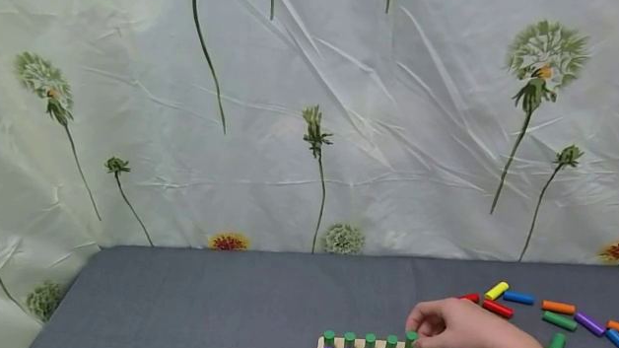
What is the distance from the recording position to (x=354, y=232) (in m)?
0.724

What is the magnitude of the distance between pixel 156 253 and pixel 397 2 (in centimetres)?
55.7

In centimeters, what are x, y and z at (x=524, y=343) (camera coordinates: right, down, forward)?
(22.0, 19.1, 44.6)

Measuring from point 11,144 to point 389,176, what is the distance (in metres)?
0.521

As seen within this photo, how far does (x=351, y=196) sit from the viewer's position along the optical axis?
0.680m

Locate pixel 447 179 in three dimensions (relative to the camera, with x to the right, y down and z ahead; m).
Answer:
(0.194, 0.009, 0.657)

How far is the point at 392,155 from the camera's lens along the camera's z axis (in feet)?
2.119

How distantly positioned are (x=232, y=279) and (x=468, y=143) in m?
0.414

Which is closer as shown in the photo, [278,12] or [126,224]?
[278,12]

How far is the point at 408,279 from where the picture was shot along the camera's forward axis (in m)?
0.691

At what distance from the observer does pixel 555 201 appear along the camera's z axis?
635mm

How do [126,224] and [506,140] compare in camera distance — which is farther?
[126,224]

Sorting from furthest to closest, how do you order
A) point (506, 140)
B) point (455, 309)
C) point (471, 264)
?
point (471, 264) > point (506, 140) > point (455, 309)

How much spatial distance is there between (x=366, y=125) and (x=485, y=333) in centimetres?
31.9

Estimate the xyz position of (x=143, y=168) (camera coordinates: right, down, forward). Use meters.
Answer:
(-0.245, -0.007, 0.694)

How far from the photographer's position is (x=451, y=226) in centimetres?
70.1

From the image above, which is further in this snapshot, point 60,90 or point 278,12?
point 60,90

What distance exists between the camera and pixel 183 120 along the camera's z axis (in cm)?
63.3

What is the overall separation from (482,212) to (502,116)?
17.1 cm

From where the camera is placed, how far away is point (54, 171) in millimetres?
713

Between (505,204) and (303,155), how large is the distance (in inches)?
11.79

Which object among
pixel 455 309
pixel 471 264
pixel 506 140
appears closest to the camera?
pixel 455 309

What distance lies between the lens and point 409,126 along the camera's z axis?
0.619 meters
